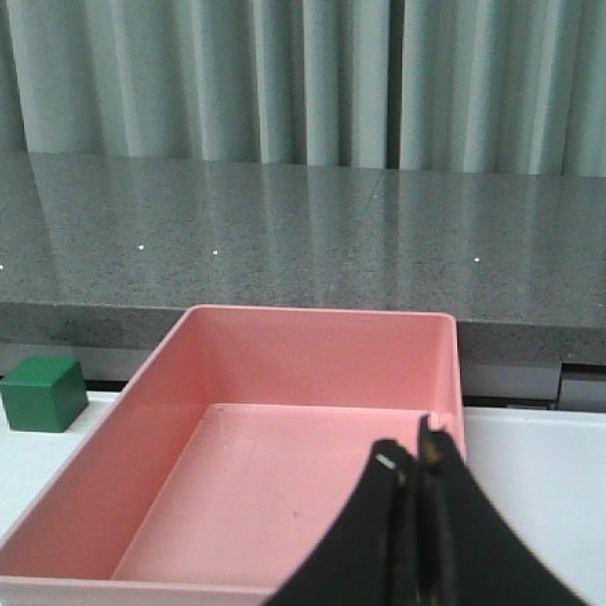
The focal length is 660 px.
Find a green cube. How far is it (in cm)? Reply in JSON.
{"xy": [44, 394], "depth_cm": 57.2}
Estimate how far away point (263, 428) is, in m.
0.595
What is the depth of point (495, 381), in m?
0.647
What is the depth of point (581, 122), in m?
1.189
